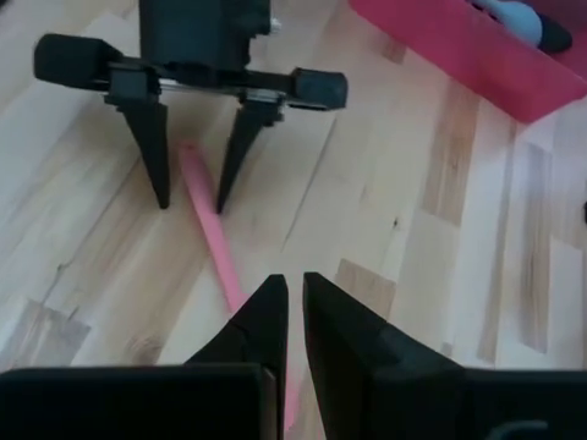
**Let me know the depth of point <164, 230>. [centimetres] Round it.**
It's about 26 cm away.

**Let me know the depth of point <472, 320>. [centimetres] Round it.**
It's about 31 cm away.

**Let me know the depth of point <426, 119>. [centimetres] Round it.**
It's about 39 cm away.

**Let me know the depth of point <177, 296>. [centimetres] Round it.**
It's about 25 cm away.

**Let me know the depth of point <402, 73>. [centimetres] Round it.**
It's about 41 cm away.

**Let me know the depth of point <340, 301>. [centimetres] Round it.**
It's about 9 cm away.

